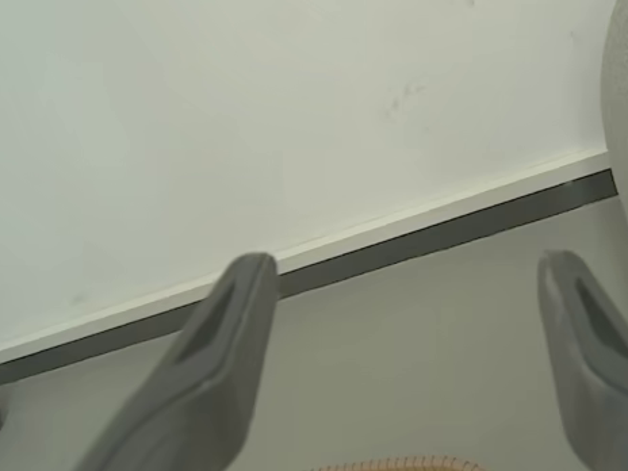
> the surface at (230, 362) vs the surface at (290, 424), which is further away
surface at (290, 424)
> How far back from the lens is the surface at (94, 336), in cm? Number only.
90.1
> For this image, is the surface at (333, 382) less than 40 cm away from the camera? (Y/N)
N
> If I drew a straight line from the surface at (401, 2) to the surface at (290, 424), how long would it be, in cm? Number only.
43.0
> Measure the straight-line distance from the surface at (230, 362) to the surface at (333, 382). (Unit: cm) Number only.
62.6
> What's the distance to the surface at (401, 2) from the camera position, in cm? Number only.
58.0
